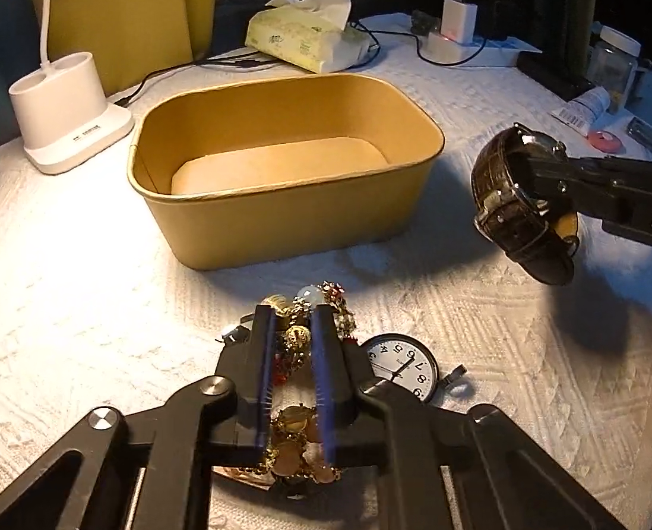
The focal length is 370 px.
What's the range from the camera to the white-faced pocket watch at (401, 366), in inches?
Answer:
6.0 in
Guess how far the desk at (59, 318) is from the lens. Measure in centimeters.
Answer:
15.5 cm
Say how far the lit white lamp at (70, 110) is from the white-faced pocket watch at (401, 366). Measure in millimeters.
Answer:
327 mm
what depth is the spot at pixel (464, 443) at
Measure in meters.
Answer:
0.070 m
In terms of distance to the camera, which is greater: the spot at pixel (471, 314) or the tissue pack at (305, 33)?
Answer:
the tissue pack at (305, 33)
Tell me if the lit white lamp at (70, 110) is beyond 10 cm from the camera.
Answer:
yep
